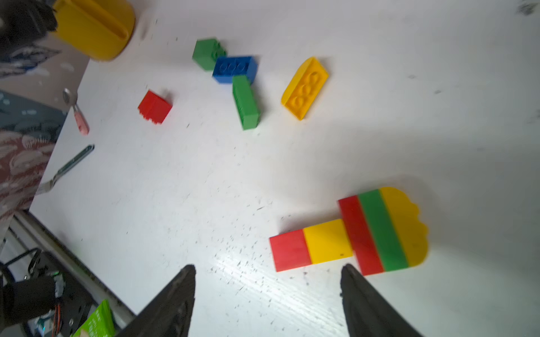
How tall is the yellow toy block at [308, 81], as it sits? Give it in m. I'd say 0.037 meters.
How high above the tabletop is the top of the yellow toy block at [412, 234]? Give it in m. Its top is 0.032 meters up.
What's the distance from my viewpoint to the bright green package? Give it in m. I'd estimate 0.292 meters.
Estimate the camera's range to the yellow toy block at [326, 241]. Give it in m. Close to 0.181 meters.
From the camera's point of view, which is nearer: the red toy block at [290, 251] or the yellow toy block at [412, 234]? The yellow toy block is the nearer one.
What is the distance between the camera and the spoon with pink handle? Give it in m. Maybe 0.496 meters.
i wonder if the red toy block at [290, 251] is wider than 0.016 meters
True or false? true
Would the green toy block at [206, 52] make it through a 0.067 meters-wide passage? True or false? true
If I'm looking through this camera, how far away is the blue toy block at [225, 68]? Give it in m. I'd estimate 0.293 meters.
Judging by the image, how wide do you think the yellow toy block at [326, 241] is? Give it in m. Somewhere near 0.039 meters.
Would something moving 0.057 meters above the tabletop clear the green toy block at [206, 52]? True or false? true
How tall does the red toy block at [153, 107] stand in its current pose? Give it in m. Its top is 0.032 meters up.
